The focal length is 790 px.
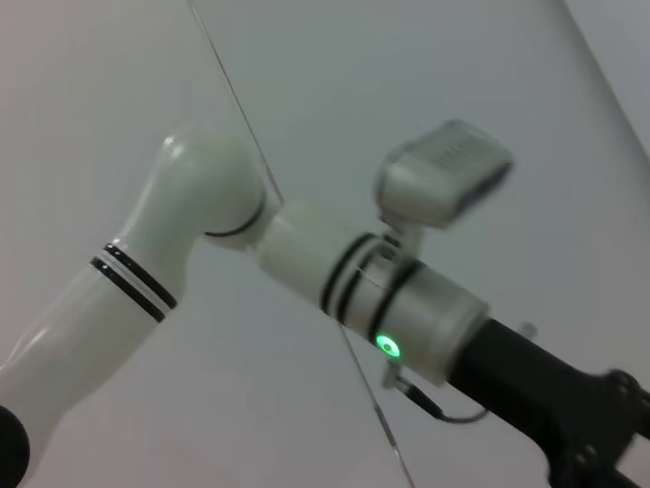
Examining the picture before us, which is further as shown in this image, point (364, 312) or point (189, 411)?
point (189, 411)

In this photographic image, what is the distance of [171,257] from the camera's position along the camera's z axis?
0.51 metres

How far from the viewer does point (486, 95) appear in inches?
35.66

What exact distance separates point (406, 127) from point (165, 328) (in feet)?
1.14

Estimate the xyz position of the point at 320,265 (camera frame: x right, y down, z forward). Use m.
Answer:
(-0.003, 0.014, 0.496)

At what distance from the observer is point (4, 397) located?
45.8 cm

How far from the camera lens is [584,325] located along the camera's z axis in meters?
0.87

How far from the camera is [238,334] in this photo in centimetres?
84.9

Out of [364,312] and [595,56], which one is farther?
[595,56]

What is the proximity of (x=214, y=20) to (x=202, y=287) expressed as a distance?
0.31 meters

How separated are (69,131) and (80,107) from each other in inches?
1.14

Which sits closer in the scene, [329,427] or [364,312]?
[364,312]

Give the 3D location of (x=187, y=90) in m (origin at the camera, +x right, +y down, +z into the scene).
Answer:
(-0.154, -0.172, 0.885)

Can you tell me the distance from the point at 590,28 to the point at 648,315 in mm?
330

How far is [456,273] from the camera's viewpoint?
87.1 cm

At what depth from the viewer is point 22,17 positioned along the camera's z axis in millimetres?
886

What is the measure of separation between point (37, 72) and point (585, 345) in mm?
672

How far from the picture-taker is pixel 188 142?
50.4 cm

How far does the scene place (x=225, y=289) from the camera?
0.85 metres

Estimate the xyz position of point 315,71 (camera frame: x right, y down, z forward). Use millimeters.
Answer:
(-11, -197, 897)

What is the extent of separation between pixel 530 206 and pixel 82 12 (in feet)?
1.80
